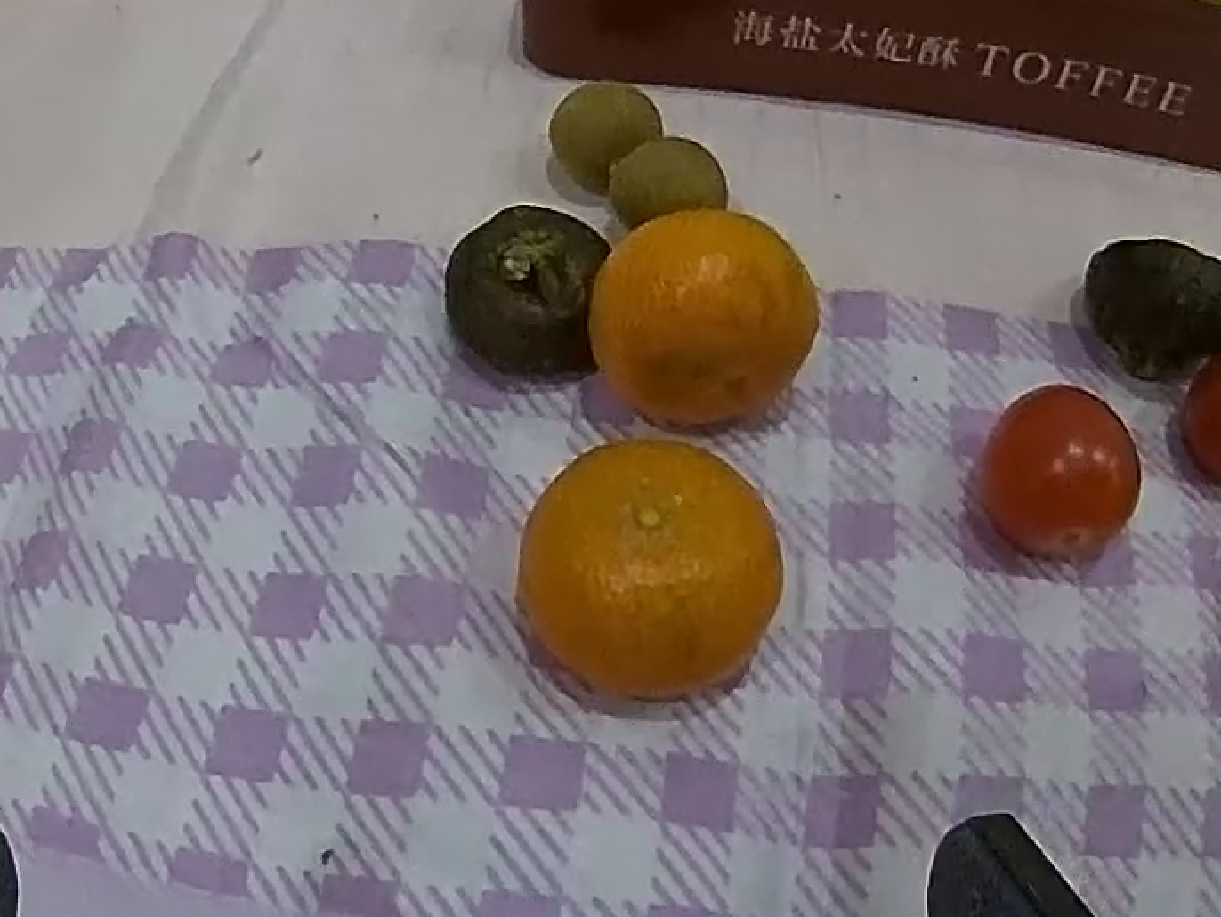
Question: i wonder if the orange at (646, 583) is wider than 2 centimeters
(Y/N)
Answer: Y

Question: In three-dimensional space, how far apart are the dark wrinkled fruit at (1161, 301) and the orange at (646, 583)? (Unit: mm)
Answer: 135 millimeters

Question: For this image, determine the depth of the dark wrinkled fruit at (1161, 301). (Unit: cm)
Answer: 19.9 centimeters

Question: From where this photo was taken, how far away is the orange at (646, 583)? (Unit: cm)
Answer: 17.1 centimeters

